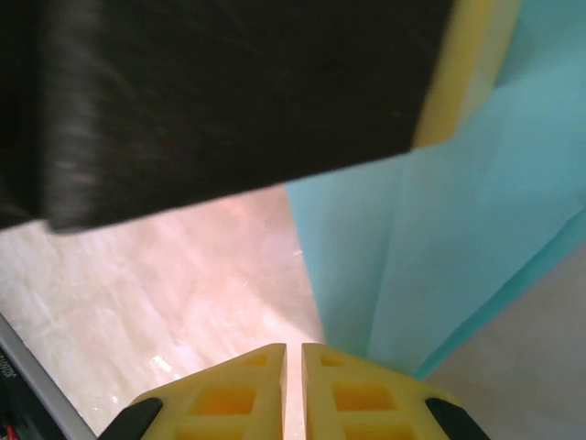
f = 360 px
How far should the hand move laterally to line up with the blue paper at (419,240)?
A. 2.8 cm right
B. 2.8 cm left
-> A
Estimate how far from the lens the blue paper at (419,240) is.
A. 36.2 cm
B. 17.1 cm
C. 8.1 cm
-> C
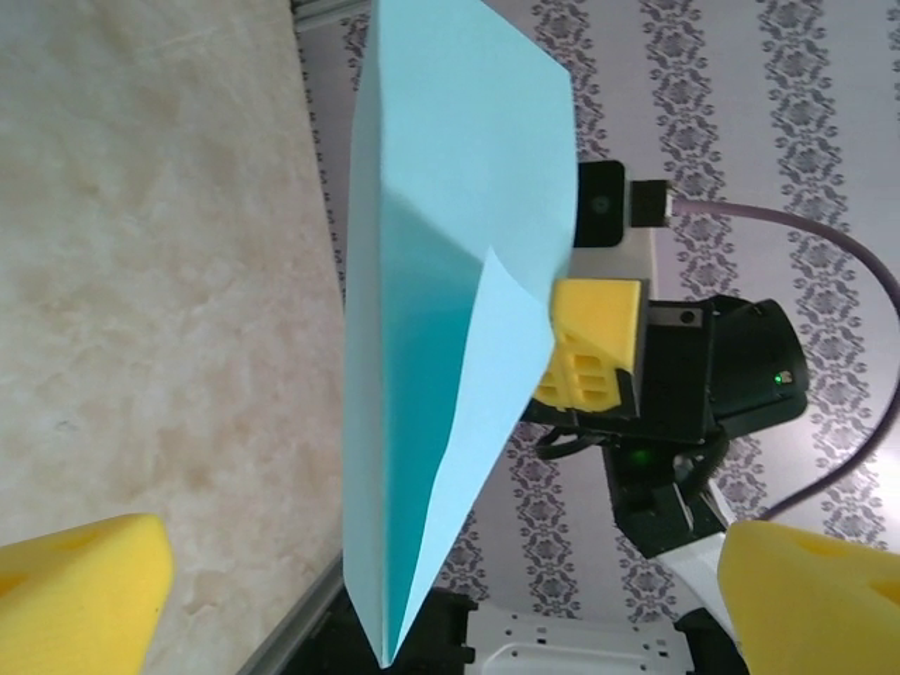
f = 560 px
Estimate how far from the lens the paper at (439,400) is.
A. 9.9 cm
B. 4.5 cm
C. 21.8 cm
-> A
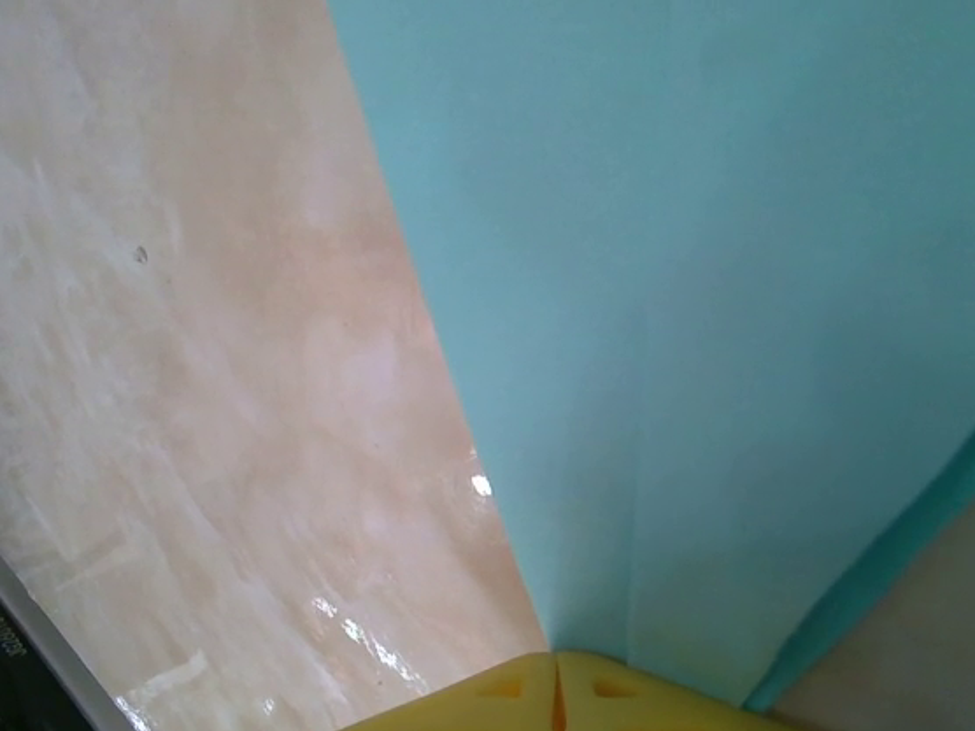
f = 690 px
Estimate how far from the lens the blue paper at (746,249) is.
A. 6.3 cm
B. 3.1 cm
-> A
